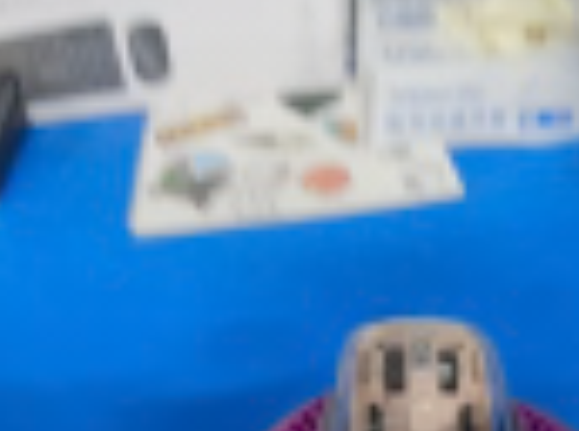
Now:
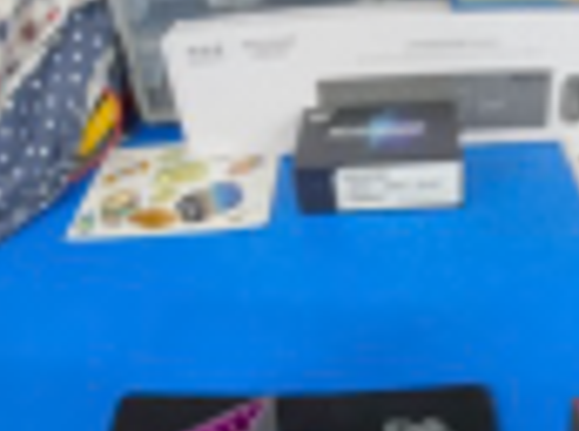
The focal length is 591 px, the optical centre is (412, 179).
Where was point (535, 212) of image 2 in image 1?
[65, 208]
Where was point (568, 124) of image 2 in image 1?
[150, 85]
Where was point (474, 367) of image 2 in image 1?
out of view
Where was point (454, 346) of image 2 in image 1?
out of view
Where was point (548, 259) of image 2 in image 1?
[47, 275]
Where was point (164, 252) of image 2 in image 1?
out of view
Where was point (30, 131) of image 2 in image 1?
out of view
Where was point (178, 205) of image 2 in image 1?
out of view
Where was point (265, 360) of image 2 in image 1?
out of view
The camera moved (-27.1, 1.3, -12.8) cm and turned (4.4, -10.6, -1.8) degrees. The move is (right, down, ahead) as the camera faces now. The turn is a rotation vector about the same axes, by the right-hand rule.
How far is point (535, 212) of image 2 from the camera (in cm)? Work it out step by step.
Match in image 1: (65, 208)
Lens distortion: too large to triangulate
Depth by eye: about 50.5 cm
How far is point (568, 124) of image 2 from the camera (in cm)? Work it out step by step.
Match in image 1: (150, 85)
Lens distortion: too large to triangulate
Depth by eye: about 57.5 cm
